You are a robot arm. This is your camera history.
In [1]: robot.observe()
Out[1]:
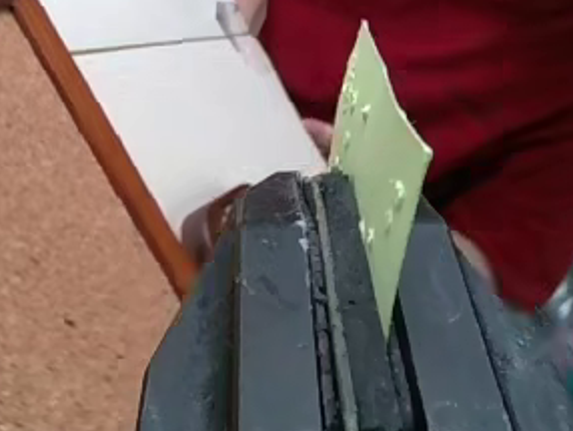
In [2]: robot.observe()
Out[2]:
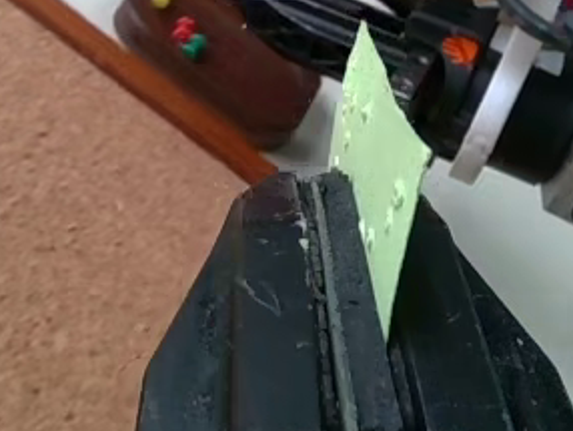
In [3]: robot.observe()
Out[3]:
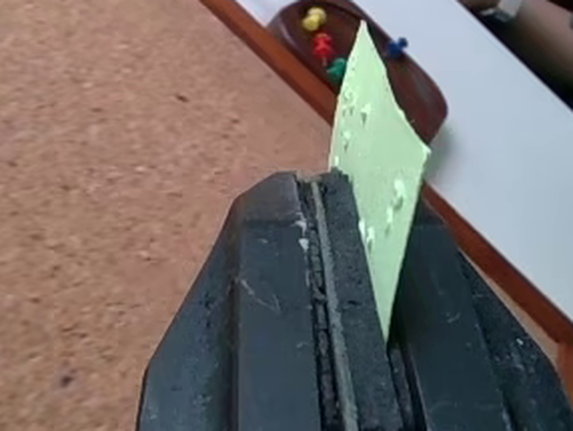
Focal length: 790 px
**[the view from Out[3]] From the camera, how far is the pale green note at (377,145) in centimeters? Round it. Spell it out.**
Eight centimetres.

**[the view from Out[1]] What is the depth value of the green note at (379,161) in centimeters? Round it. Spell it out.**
Nine centimetres.

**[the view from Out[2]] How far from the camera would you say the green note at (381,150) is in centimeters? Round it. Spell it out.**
Eight centimetres.

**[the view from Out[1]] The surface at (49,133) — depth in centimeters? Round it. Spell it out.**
Twenty-five centimetres.

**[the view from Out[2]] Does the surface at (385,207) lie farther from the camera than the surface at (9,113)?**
No.

